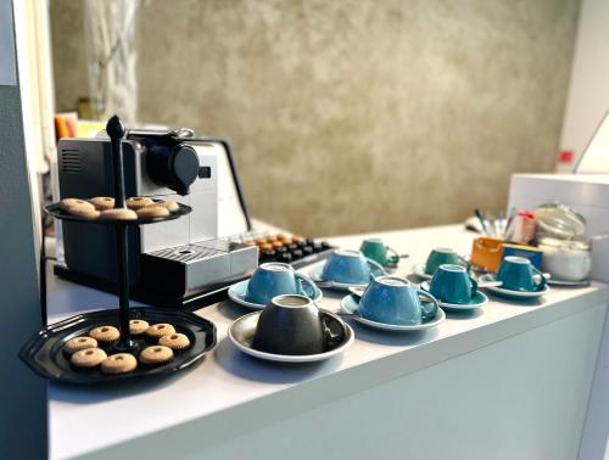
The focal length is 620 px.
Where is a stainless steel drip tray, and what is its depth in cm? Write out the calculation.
Location: (196, 265)
Opposite edges: (140, 274), (257, 256)
Size in the image = sqrt((257 - 140)**2 + (274 - 256)**2) = 118 px
True size ~ 17.0 cm
Depth = focal length * true size / size in the image = 620 * 17.0 / 118 = 89.3 cm
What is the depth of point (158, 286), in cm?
88.2
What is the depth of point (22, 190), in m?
0.81
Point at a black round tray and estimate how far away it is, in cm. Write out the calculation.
Location: (80, 324)
Opposite edges: (20, 355), (214, 334)
Size in the image = sqrt((214 - 20)**2 + (355 - 334)**2) = 195 px
True size ~ 23.1 cm
Depth = focal length * true size / size in the image = 620 * 23.1 / 195 = 73.4 cm
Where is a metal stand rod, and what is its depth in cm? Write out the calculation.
Location: (121, 235)
Opposite edges: (116, 116), (126, 349)
Size in the image = sqrt((126 - 116)**2 + (349 - 116)**2) = 233 px
True size ~ 26.2 cm
Depth = focal length * true size / size in the image = 620 * 26.2 / 233 = 69.7 cm
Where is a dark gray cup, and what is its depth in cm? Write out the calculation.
Location: (294, 327)
Opposite edges: (258, 324), (344, 332)
Size in the image = sqrt((344 - 258)**2 + (332 - 324)**2) = 86 px
True size ~ 10.1 cm
Depth = focal length * true size / size in the image = 620 * 10.1 / 86 = 72.8 cm
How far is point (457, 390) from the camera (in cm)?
87.4
